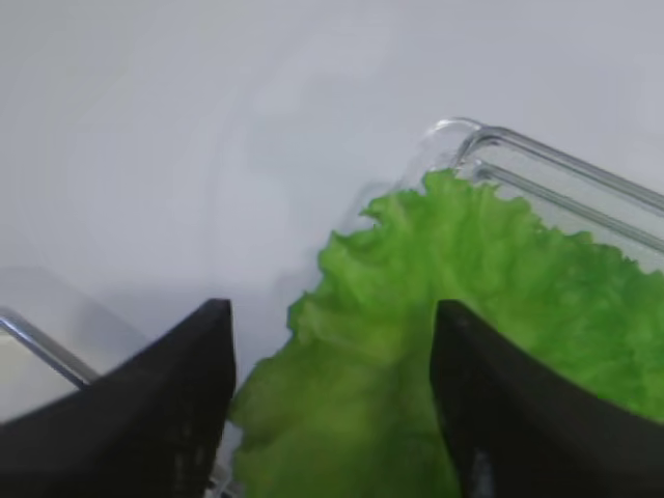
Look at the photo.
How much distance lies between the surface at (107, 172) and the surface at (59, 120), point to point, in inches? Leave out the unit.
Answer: 1.8
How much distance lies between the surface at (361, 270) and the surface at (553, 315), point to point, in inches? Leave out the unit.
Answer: 2.6
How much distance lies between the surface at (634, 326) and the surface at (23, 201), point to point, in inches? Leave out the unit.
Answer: 10.4
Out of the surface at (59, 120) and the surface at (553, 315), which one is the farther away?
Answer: surface at (59, 120)
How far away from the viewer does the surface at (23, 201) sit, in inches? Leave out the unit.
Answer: 9.9
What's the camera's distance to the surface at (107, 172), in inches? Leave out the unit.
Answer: 9.7
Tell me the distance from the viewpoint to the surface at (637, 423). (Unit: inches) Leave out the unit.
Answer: 2.6
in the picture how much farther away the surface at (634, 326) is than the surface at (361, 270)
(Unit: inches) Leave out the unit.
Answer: 1.1
